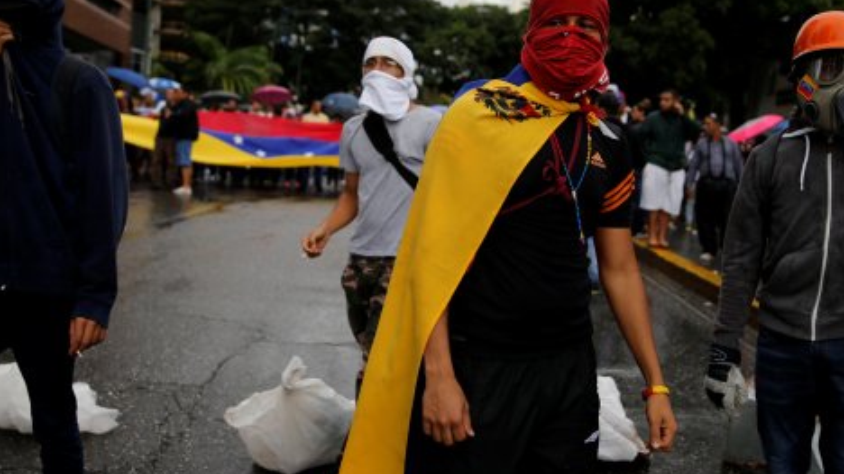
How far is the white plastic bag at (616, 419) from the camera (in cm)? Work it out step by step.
Edges: (610, 375), (610, 463)
Real size ~ 38.3 cm
Size in pixels = 463 - 375 = 88 px
Focal length ~ 960 px
Depth = focal length * real size / size in pixels = 960 * 38.3 / 88 = 417.8 cm
